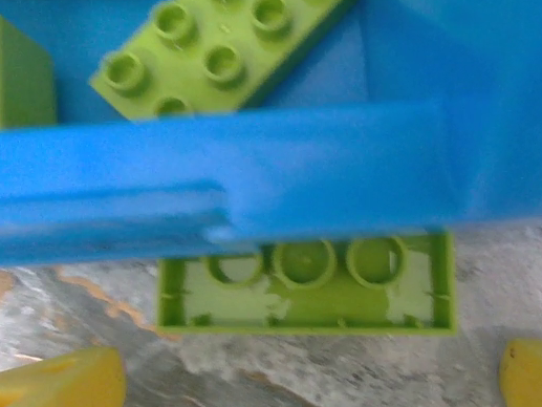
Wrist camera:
Q: Assuming grippers parked at each side edge of the image and the closer one picks things up, will the right gripper pick up the small green lego @ (x=11, y=67)?
A: No.
Q: Seen from the camera, is the motion right or left when the hand shifts sideways from where the small green lego @ (x=11, y=67) is to where the green brick @ (x=214, y=48) is?
A: Right.
